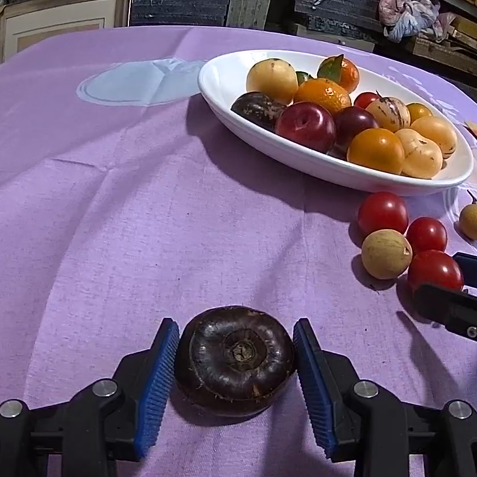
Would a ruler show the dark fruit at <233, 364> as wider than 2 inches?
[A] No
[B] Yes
A
